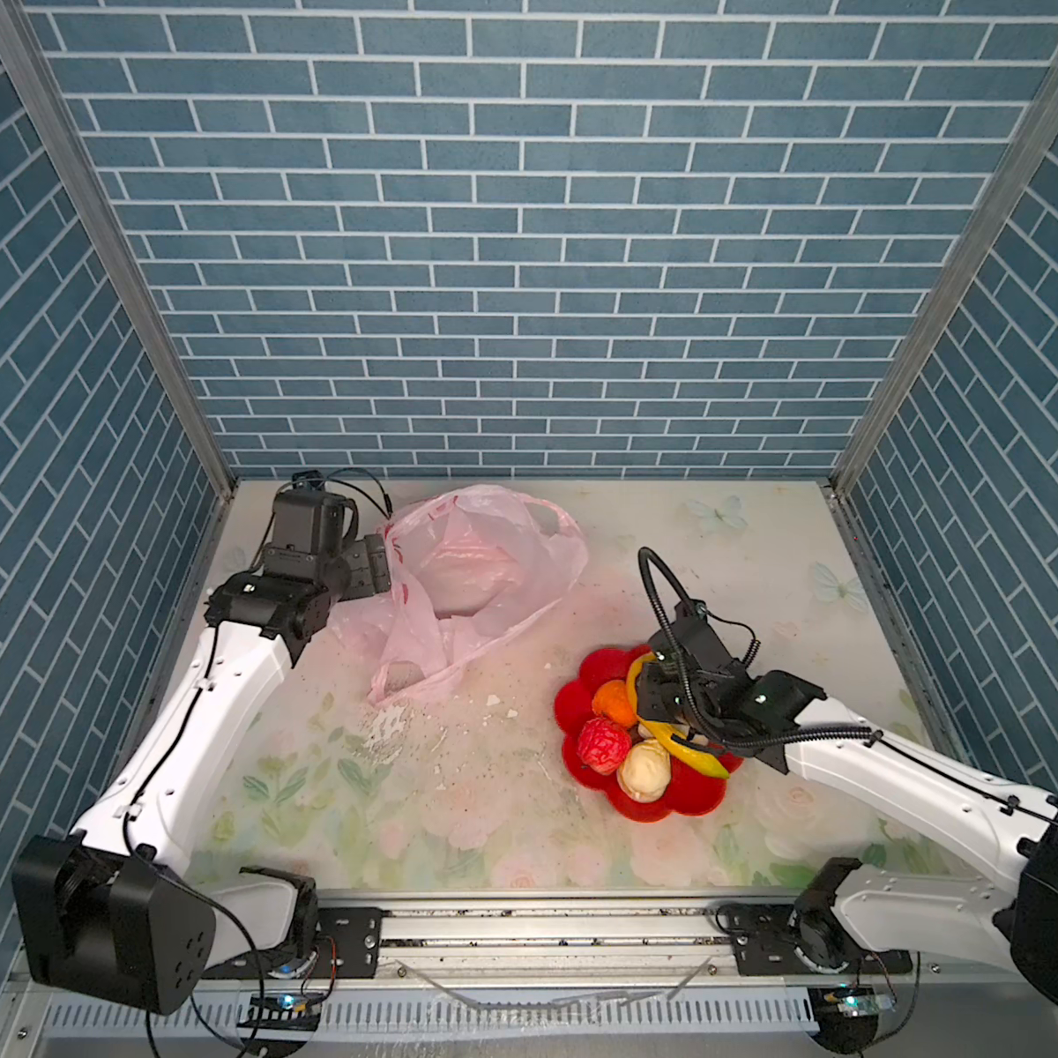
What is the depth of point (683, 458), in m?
1.231
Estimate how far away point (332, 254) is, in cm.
93.0
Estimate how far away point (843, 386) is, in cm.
111.7
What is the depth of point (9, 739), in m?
0.731
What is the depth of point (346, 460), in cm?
124.5
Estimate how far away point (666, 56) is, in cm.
74.9
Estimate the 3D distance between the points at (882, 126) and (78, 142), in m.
1.002
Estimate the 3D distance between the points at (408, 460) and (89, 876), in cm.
89.4
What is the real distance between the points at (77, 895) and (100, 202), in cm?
84.9
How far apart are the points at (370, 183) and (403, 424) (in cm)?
40.9
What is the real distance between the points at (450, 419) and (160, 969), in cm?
91.1
